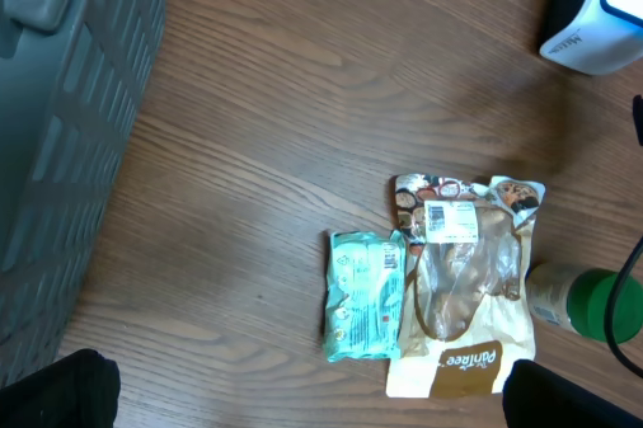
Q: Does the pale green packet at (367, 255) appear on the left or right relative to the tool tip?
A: Right, as far as I can tell.
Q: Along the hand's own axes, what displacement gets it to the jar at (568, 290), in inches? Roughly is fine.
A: In the end effector's own frame, reaching the jar at (568, 290) takes a move of 10 in right, 6 in down and 10 in forward.
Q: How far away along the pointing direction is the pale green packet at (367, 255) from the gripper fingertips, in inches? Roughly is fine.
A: I'd say 10 in.
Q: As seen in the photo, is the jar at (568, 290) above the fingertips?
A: Yes.
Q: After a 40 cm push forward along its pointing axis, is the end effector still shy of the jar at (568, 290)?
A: no
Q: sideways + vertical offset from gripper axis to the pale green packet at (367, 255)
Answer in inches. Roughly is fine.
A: The gripper should go 2 in right and 5 in down.
